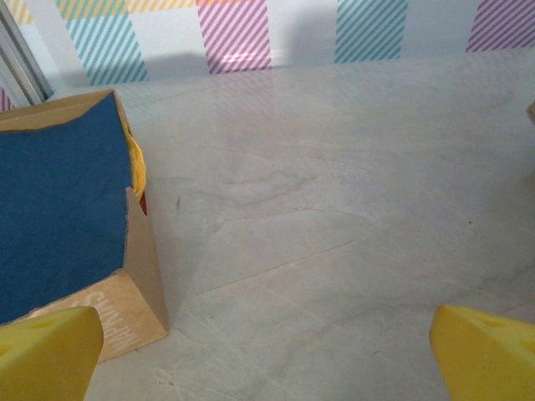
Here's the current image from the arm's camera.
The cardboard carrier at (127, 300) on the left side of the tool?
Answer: yes
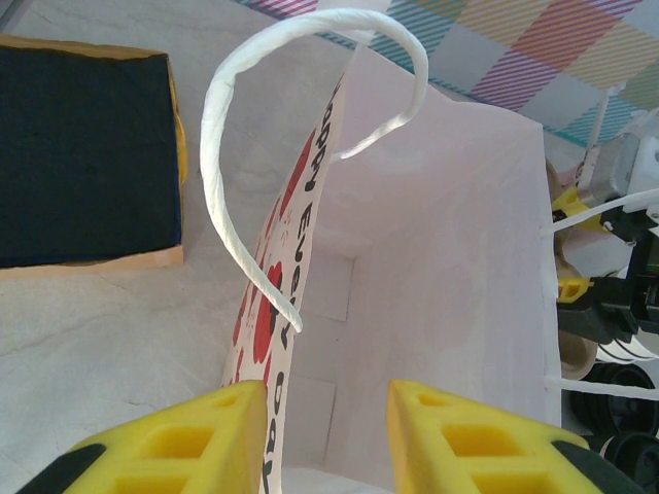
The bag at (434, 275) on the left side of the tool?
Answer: no
